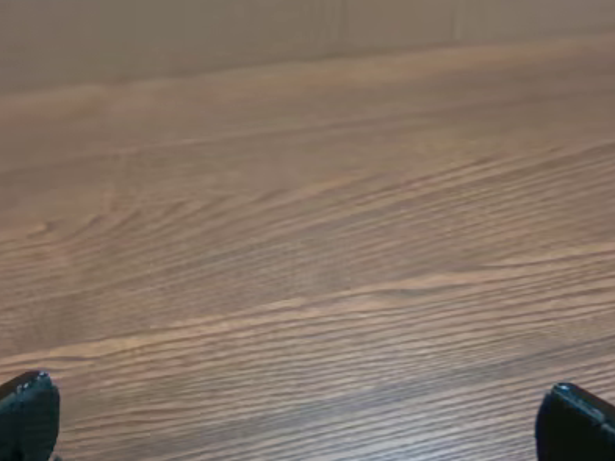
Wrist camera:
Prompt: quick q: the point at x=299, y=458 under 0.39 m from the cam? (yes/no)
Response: Yes

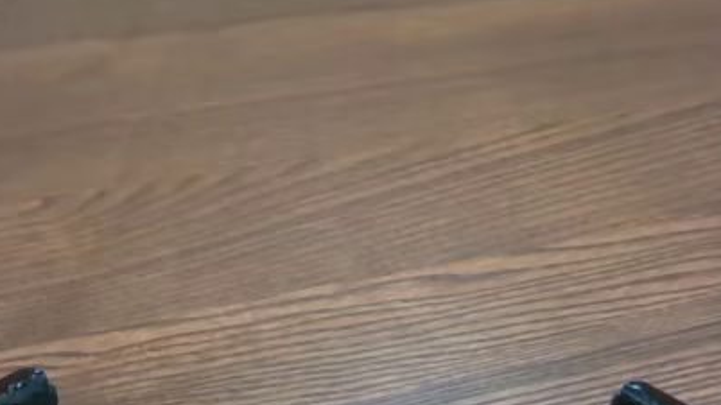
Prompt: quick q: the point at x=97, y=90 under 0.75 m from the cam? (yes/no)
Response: Yes

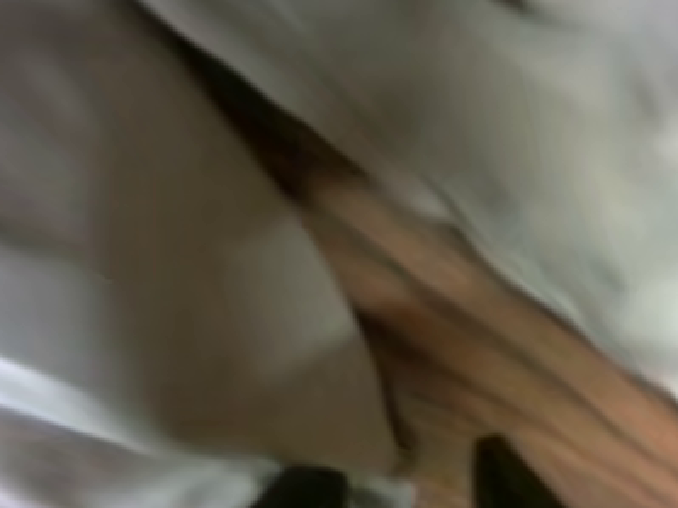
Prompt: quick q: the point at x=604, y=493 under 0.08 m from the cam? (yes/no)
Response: No

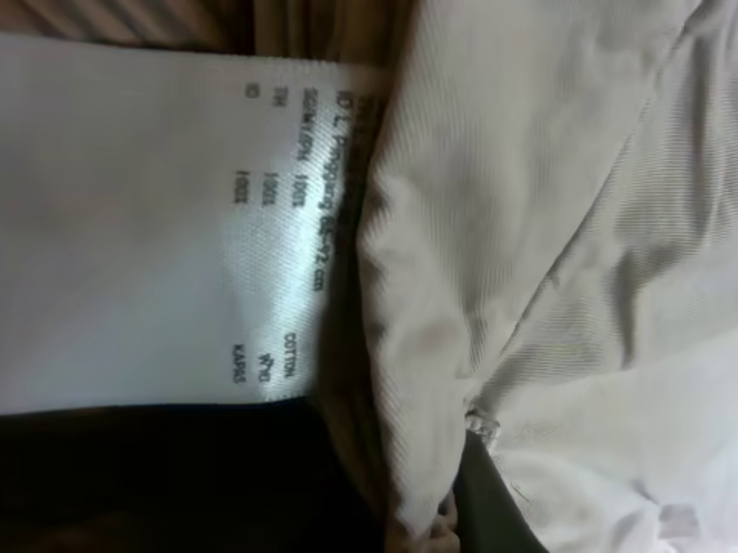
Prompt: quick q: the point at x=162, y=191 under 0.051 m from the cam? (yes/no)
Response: No

